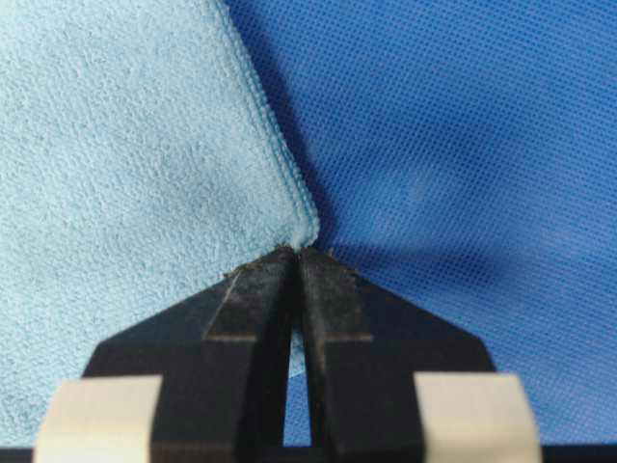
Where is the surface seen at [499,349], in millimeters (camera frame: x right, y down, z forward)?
(47, 26, 151)

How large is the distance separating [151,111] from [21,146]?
34 millimetres

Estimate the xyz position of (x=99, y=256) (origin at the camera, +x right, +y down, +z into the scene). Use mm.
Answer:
(-52, 4, 158)

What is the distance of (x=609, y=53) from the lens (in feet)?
0.429

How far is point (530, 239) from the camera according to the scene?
0.143 metres

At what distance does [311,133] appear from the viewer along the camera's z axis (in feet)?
0.472

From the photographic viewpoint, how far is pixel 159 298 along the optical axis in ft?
0.522

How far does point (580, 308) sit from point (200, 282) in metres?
0.091

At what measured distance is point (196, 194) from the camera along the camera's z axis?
0.515 ft

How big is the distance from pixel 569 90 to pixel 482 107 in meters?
0.019

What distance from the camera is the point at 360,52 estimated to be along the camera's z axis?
5.33 inches

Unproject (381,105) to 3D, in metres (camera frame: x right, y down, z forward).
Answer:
(0.017, -0.030, 0.138)

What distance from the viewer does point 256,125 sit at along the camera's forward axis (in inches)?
6.14

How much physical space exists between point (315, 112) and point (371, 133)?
0.013 m

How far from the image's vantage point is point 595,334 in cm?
14.5

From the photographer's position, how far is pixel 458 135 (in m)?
0.139

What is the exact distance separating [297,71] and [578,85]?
61 millimetres

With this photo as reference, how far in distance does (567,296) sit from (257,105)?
0.087 m
